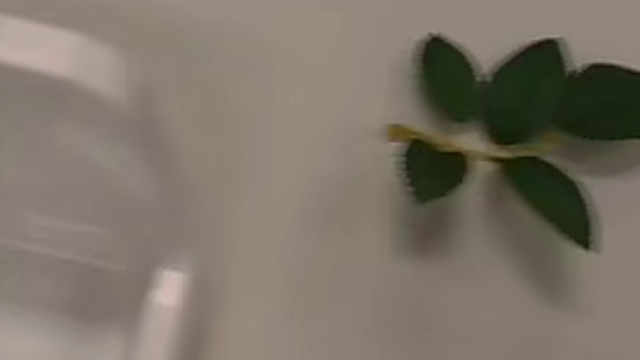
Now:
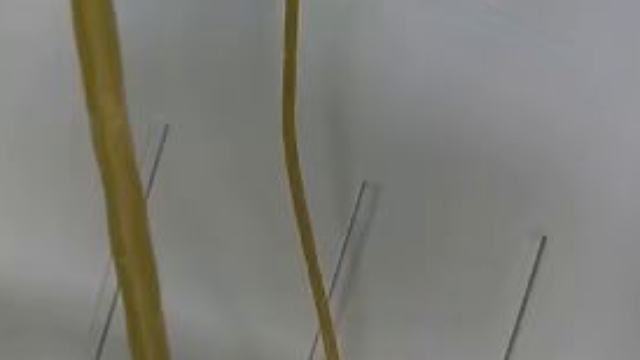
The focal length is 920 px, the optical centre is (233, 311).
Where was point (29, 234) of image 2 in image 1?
out of view
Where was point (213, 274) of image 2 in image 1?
out of view
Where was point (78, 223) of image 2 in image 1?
out of view
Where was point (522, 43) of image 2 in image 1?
out of view
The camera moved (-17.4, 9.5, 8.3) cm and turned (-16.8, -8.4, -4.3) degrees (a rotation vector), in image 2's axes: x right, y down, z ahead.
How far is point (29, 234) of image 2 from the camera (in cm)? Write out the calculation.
Same point in image 1: out of view, so can't triangulate
Depth ≈ 25.6 cm
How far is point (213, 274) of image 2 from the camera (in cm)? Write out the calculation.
Same point in image 1: out of view, so can't triangulate
Depth ≈ 25.4 cm
